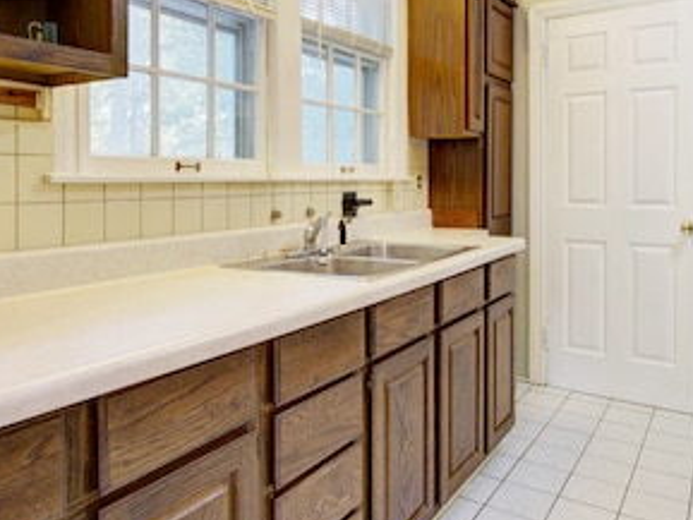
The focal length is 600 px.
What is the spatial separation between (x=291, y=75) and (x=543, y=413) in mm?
2093

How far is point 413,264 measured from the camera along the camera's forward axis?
202cm

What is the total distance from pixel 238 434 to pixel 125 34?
870mm

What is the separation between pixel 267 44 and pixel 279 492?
58.9 inches

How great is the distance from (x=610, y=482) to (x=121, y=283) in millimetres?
1981

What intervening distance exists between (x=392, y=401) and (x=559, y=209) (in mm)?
1987

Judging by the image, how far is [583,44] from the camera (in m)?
3.08

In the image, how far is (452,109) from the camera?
2.80 meters

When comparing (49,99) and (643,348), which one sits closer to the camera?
(49,99)

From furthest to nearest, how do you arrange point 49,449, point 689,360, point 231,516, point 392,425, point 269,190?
point 689,360
point 269,190
point 392,425
point 231,516
point 49,449

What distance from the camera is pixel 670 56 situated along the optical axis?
113 inches

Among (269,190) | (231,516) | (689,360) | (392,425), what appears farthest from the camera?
(689,360)

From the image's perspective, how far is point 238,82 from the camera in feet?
6.75

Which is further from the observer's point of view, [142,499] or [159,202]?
[159,202]

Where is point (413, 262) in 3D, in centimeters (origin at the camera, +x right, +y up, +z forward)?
(24, 0, 214)

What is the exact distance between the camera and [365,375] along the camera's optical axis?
161 centimetres

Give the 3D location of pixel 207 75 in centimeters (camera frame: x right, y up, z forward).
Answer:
(-46, 62, 194)

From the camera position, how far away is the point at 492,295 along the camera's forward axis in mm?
2419

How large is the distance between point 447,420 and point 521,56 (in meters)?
2.18

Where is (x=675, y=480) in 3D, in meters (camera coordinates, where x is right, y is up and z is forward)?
(1.29, -0.84, 2.44)

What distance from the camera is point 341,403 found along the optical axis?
4.96ft

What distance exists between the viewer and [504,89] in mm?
3182
